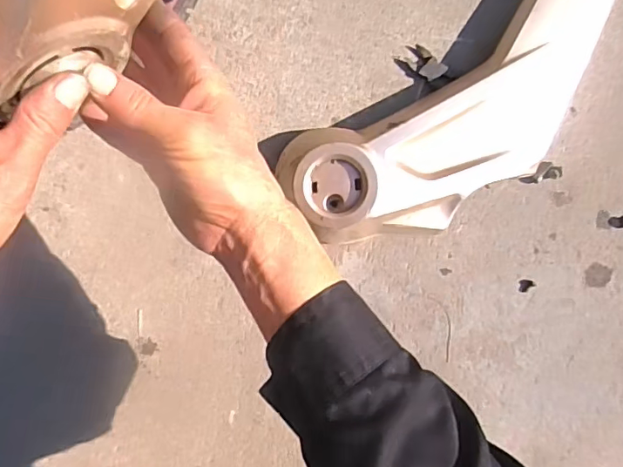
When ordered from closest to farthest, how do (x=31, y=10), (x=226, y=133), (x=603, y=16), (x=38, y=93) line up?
1. (x=31, y=10)
2. (x=38, y=93)
3. (x=226, y=133)
4. (x=603, y=16)

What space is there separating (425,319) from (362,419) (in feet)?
0.906

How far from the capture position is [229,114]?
0.298 m

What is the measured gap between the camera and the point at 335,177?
19.06 inches

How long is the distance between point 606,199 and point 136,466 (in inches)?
21.49

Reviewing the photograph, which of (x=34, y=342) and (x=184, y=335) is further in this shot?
(x=34, y=342)

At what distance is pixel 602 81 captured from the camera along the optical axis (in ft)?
1.695

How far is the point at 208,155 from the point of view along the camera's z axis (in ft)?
0.918

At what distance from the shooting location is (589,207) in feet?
1.738

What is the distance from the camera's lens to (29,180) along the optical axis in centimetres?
25.1

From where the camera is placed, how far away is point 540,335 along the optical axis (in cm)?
53.5

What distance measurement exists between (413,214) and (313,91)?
158 mm

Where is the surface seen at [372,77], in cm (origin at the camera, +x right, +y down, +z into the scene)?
(6.0, -15.5, 52.2)

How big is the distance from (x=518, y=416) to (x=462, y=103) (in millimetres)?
319

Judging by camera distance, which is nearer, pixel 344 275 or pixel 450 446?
pixel 450 446

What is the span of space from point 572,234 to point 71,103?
1.551 feet

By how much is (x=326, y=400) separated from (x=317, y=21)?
38.2 centimetres

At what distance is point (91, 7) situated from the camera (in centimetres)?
25.0

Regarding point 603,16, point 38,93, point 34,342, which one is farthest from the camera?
point 34,342

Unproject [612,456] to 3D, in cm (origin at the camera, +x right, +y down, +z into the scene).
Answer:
(30.8, 22.9, 54.1)

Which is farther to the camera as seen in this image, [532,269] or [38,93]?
[532,269]

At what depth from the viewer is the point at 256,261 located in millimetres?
298

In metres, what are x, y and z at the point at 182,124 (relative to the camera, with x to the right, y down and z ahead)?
(-0.069, -0.058, 0.277)
